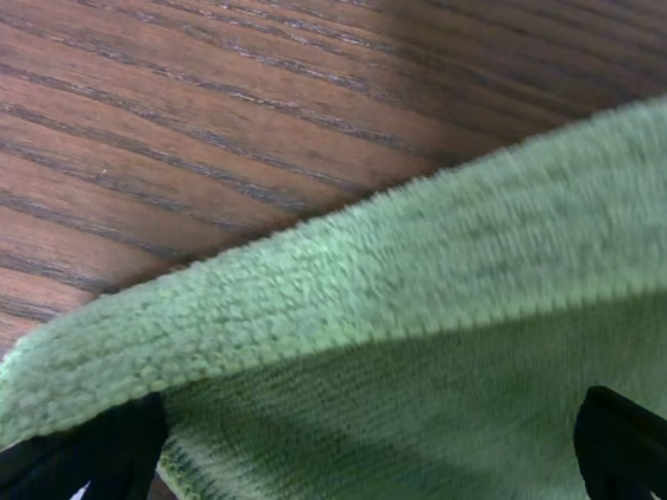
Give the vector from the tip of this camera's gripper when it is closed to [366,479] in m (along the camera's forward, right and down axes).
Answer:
(0.007, 0.001, 0.019)

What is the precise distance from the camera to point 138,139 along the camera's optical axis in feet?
0.344

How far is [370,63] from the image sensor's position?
105mm

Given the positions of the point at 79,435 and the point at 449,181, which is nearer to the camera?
the point at 79,435

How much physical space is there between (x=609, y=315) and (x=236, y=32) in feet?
0.358

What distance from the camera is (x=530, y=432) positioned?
10.2 centimetres

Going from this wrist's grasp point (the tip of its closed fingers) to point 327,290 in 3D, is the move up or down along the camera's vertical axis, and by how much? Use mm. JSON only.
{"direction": "up", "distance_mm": 25}

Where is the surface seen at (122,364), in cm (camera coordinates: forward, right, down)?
(9.2, -4.1, 2.3)

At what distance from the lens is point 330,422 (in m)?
0.101

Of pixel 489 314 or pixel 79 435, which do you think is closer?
pixel 79 435

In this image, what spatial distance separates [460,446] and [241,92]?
9.6 centimetres

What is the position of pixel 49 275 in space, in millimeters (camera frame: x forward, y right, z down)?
(104, -63, 6)

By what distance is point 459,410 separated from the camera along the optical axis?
0.334ft

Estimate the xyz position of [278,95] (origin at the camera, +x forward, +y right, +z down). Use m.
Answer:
(0.105, -0.012, -0.036)

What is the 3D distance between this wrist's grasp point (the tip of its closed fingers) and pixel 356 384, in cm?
0.7

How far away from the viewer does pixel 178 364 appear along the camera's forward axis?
0.093 metres

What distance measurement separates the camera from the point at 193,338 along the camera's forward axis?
0.095 meters

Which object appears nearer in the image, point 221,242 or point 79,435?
point 79,435

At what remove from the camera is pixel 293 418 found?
10.1 cm

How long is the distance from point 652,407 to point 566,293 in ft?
0.117

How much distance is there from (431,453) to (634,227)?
0.071 m

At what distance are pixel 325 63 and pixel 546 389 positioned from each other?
0.301 feet

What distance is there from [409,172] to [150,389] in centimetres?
7.1

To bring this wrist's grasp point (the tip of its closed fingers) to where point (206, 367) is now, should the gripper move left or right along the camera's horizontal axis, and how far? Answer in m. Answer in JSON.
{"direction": "left", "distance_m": 0.032}

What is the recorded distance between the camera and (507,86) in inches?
4.10
